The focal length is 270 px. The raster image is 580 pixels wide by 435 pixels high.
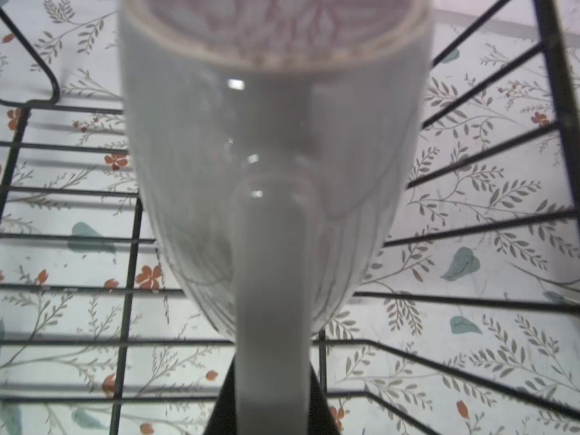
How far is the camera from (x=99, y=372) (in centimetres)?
15.2

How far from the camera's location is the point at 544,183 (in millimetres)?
228

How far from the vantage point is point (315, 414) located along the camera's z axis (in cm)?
6.7

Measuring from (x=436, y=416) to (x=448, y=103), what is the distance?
8.53 inches

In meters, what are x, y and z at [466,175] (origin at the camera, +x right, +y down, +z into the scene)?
(0.137, -0.031, 0.218)

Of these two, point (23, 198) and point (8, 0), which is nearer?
point (23, 198)

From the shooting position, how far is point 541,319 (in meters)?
0.20

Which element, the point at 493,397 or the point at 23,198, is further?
the point at 493,397

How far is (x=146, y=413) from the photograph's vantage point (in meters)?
0.15

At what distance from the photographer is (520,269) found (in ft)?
0.69

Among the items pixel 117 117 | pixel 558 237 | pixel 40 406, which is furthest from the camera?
pixel 558 237

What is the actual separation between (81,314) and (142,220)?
2.54 inches

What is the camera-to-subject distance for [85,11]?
0.20 m

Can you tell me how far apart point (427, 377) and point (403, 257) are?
7.4 cm

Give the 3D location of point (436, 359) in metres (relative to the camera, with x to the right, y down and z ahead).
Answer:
(0.097, 0.089, 0.186)

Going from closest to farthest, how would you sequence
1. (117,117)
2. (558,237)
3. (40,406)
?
(40,406)
(117,117)
(558,237)

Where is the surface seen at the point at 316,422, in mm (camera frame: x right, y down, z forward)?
(6, 46, 65)

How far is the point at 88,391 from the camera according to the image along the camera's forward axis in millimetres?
149

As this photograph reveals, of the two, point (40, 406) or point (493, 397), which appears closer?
point (40, 406)

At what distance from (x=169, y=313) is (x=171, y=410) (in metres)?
0.05

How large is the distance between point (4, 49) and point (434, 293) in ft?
1.16

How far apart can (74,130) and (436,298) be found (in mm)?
278

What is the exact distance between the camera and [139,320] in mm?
161
